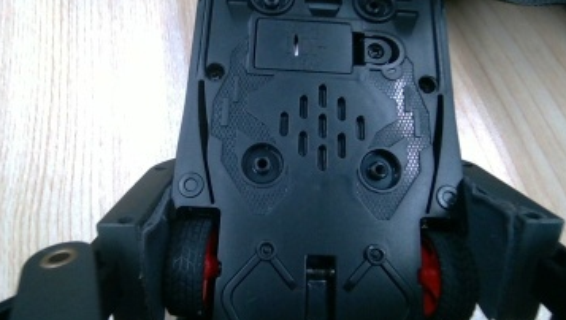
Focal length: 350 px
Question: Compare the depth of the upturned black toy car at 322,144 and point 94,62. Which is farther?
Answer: point 94,62

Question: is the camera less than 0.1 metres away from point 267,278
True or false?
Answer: true

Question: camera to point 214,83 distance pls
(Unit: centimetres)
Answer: 7.6 centimetres

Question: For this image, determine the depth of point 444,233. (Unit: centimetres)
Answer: 7.3 centimetres

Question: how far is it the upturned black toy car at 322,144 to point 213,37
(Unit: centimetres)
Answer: 3.5 centimetres

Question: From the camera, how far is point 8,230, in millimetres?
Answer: 103 millimetres

